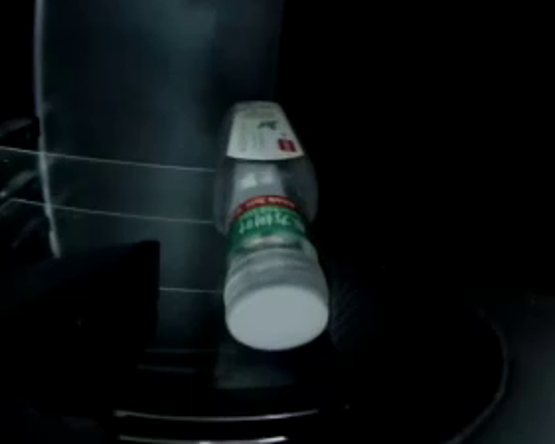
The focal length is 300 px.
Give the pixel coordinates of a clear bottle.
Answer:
(269, 245)

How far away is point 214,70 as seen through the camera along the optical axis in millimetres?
275

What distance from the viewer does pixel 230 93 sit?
0.955 ft

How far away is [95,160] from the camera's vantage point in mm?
303

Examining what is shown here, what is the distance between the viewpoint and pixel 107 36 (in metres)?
0.234

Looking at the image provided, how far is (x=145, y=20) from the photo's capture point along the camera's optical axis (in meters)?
0.233

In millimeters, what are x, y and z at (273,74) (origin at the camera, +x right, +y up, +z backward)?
(-2, 154, -287)

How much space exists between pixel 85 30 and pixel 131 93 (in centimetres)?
8.7

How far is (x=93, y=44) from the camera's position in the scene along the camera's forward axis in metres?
0.235

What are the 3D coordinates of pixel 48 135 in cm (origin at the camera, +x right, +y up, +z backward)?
(-26.6, 8.1, -27.9)

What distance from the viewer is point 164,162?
31.9 centimetres

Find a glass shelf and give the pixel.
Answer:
(109, 184)

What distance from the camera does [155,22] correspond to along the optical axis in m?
0.236
